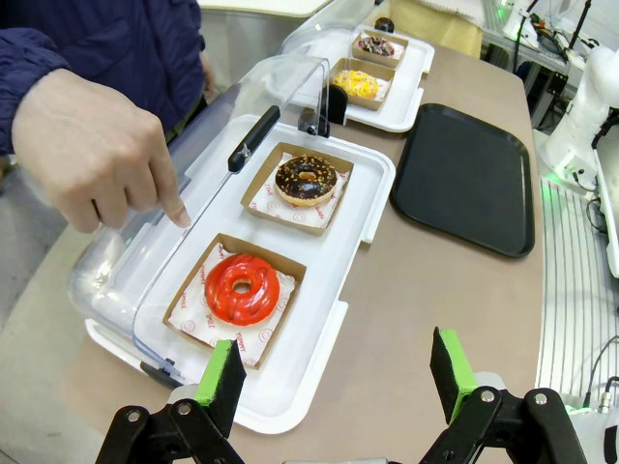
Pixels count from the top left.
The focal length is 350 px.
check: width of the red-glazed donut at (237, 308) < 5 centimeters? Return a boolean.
false
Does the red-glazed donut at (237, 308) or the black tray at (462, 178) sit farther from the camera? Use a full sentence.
As for the red-glazed donut at (237, 308) and the black tray at (462, 178), the farther away is the black tray.
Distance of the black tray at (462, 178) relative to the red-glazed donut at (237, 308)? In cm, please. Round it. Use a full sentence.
Measured point to point, the red-glazed donut at (237, 308) and the black tray at (462, 178) are 45 centimeters apart.
